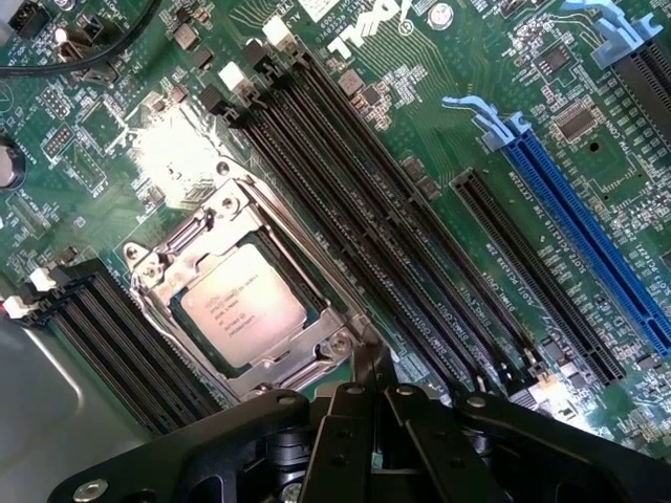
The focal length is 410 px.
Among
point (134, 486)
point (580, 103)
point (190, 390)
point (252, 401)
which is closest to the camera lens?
point (134, 486)

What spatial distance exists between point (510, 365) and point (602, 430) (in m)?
0.047

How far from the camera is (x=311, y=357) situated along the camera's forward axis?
0.164 m

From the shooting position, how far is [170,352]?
182 mm

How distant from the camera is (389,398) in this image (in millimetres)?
110

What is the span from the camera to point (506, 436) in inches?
3.69

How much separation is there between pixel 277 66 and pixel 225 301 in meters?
0.089

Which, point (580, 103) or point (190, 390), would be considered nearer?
point (580, 103)

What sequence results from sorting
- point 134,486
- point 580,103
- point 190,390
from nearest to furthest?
point 134,486 → point 580,103 → point 190,390

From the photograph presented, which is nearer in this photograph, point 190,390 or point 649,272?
point 649,272

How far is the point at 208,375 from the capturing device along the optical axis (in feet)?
0.584

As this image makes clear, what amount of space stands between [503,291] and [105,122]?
0.169m

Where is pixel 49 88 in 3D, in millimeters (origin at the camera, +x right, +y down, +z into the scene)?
(-116, -69, 166)

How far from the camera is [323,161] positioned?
15.1 cm

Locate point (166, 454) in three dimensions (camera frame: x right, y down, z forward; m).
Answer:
(-0.034, 0.041, 0.084)

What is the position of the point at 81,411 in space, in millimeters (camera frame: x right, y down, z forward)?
(-115, 70, 185)

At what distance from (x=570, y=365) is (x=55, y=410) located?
0.692 ft

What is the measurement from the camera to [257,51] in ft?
0.427

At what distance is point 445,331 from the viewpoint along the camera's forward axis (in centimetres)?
15.3

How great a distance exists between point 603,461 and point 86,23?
199 mm

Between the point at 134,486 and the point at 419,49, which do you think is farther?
the point at 419,49

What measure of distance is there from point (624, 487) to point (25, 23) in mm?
231

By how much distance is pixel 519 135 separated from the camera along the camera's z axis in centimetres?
12.6
